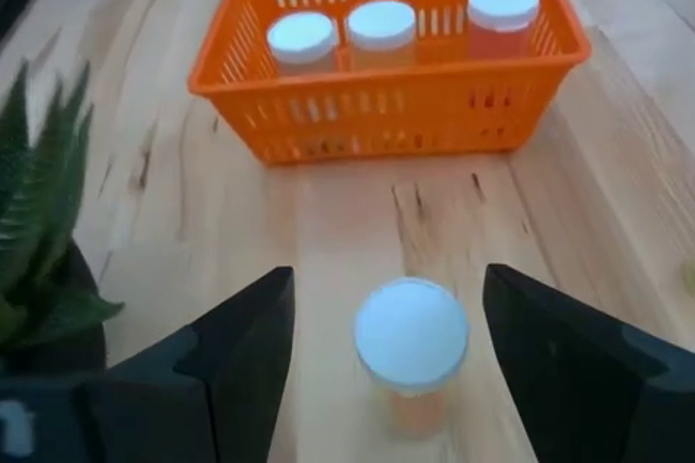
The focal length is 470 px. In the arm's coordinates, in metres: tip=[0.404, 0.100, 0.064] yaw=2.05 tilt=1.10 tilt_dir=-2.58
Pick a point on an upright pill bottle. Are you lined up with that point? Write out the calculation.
Upright pill bottle: at (412, 339)
Where the gripper would land if lowered vertically: (396, 298)
Gap right in the image ~ 0.003 m
Gap up in the image ~ -0.011 m
Image right, in the arm's axes = (cos(yaw), sin(yaw)) = (cos(2.05), sin(2.05)) = (-0.461, 0.887)
Image up, in the arm's axes = (-sin(yaw), cos(yaw)) = (-0.887, -0.461)
Move = gap right * image right + gap up * image up = 0.003 * (-0.461, 0.887) + (-0.011) * (-0.887, -0.461) = (0.008, 0.008) m
Target = tip + move = (0.404, 0.100) + (0.008, 0.008) = (0.412, 0.108) m
Distance to move = sqrt(0.008**2 + 0.008**2) = 0.011 m
Lined up (within 0.02 m)? 0.011 < 0.02, so yes
